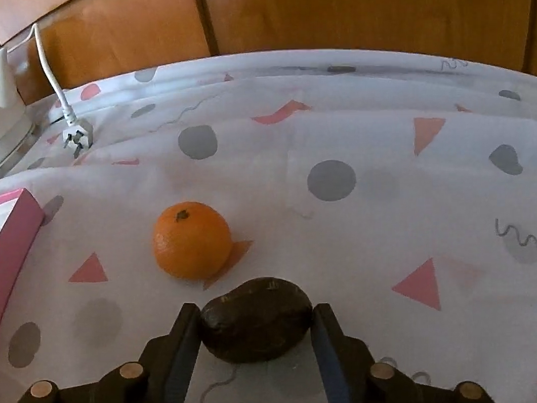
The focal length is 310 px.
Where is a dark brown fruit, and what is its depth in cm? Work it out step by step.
Position in the image: (257, 321)
Endpoints: (207, 348), (306, 296)
Size in the image = sqrt((306 - 207)**2 + (348 - 296)**2) = 112 px
True size ~ 4.1 cm
Depth = focal length * true size / size in the image = 310 * 4.1 / 112 = 11.3 cm
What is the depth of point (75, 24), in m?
0.303
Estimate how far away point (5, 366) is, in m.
0.127
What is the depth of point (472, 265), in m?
0.133
